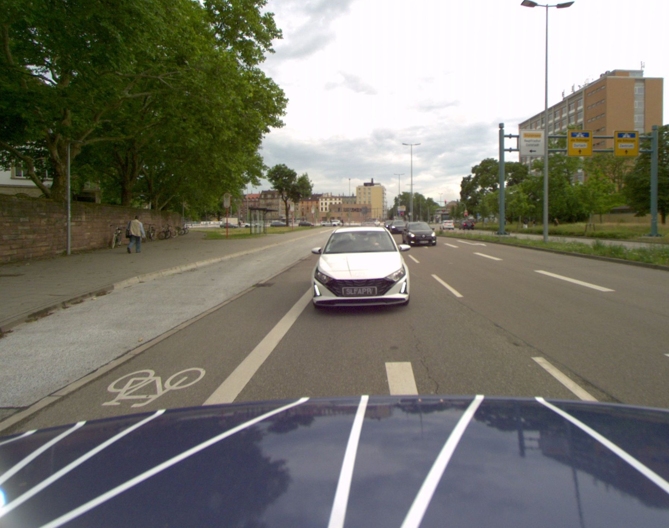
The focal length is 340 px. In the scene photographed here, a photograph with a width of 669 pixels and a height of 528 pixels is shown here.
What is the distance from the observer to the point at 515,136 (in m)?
20.3

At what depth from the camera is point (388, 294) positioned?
18.1ft

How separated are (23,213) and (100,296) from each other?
7210mm

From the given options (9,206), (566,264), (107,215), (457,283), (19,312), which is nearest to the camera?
(19,312)

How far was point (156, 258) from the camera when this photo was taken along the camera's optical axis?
14.6 meters

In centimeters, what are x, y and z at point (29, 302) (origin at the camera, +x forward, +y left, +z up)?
(751, 600, -70)

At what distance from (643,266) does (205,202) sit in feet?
165

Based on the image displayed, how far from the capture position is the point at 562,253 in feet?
42.6

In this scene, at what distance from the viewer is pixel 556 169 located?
1968 inches

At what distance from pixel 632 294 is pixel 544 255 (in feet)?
25.0

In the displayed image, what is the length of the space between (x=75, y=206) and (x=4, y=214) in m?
3.73

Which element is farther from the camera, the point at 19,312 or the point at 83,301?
the point at 83,301

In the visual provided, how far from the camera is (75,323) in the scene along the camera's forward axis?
6556mm

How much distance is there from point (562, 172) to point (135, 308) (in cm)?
5808

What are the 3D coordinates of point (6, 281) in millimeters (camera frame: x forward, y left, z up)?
(9646, 8305, -356)

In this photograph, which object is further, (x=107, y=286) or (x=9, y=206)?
(x=9, y=206)

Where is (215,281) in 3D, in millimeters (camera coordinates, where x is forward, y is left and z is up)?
(10530, 3425, -458)

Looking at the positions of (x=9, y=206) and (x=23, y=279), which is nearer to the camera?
(x=23, y=279)

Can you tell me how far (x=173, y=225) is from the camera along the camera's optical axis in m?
32.8

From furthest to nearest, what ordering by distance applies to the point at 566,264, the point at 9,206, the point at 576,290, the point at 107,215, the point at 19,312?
the point at 107,215
the point at 9,206
the point at 566,264
the point at 576,290
the point at 19,312

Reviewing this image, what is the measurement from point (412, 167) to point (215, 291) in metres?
42.1

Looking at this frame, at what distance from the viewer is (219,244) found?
21.9m

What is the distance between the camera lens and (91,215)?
16.6m
